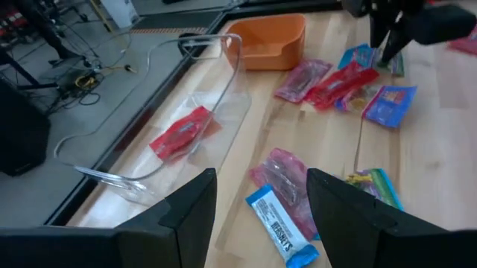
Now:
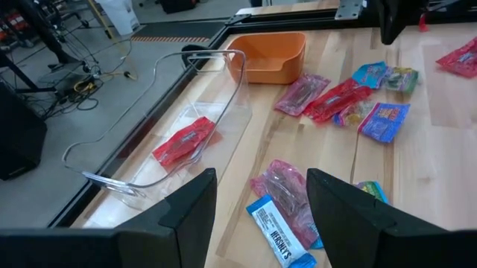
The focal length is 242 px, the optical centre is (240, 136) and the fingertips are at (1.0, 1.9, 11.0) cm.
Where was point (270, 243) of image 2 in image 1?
[271, 235]
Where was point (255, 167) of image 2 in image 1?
[254, 156]
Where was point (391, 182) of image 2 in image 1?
[398, 169]
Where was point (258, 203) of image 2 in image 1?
[258, 194]
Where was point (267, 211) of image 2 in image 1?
[267, 202]
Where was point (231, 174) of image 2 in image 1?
[230, 165]
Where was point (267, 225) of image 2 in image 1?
[267, 216]
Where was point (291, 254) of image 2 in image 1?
[292, 246]
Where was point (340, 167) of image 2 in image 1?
[344, 154]
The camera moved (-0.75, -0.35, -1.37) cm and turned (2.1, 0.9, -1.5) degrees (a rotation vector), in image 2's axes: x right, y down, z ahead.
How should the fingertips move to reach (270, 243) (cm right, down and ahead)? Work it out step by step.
In image 1: (271, 235)
Lens distortion: small
Corrected for the turn = (271, 235) rotated by (-2.1, -0.9, 1.5) degrees = (265, 246)
Parallax in x = 265 - 270 = -5 px, too small to triangulate
Estimated depth ~ 25.8 cm
Right of the camera ~ 3.2 cm
Down from the camera ~ 11.6 cm
Offset = (right, down, depth) - fingertips = (3.2, 11.6, 25.8) - (1.0, 1.9, 11.0) = (2.2, 9.7, 14.8) cm
Is that point where the fingertips would close? no
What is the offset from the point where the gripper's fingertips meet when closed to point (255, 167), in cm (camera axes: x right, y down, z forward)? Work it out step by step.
In image 1: (254, 156)
Lens distortion: small
Corrected for the turn = (254, 156) rotated by (-2.1, -0.9, 1.5) degrees = (250, 165)
Parallax in x = 250 - 255 = -5 px, too small to triangulate
Estimated depth ~ 34.6 cm
Right of the camera = (x - centre x) * depth / focal length = (255 - 240) * 34.6 / 242 = 2.1 cm
Down from the camera = (y - centre y) * depth / focal length = (167 - 136) * 34.6 / 242 = 4.4 cm
Offset = (right, down, depth) - fingertips = (2.1, 4.4, 34.6) - (1.0, 1.9, 11.0) = (1.1, 2.5, 23.6) cm
Is that point where the fingertips would close? no
